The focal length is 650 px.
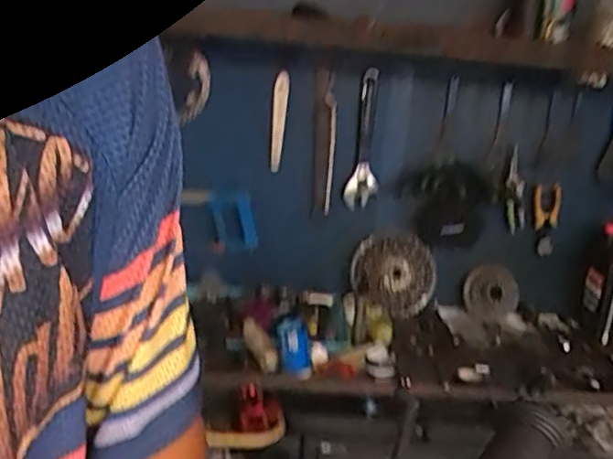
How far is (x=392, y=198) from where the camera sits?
4.720 feet

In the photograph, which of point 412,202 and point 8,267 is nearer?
point 8,267

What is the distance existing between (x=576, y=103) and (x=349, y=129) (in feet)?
1.634

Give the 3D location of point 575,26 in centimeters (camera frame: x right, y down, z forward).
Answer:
(54.1, -41.0, 131.5)

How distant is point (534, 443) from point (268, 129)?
1152 millimetres

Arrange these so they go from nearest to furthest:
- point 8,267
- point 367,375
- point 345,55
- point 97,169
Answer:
point 8,267 < point 97,169 < point 367,375 < point 345,55

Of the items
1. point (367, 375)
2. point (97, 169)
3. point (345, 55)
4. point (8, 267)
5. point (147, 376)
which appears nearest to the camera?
point (8, 267)

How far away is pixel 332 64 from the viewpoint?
1.370 m

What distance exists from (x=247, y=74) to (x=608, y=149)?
0.855 m

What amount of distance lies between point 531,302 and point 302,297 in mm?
551

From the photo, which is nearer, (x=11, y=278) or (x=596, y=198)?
(x=11, y=278)

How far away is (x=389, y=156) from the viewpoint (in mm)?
1425

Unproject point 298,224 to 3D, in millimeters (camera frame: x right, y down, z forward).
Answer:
(-17, -11, 1445)

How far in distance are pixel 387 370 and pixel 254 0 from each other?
0.817 meters

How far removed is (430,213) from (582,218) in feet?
1.170

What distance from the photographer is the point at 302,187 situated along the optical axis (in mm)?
1439

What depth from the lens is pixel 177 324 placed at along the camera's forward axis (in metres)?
0.393

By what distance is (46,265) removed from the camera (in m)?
0.268

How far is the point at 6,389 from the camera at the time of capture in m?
0.260

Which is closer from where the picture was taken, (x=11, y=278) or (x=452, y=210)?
(x=11, y=278)

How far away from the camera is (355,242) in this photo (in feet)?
4.943

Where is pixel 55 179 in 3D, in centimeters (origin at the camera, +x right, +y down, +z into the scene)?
(-10.6, -2.1, 27.7)

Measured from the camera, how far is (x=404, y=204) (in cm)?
143.8
